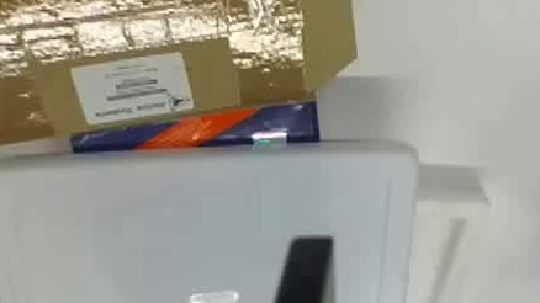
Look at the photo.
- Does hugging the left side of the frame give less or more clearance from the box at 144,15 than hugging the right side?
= less
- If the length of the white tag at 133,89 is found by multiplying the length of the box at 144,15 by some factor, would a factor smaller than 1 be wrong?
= no
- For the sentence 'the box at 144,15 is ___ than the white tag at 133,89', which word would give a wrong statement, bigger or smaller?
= smaller
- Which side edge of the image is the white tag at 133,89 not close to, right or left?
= right
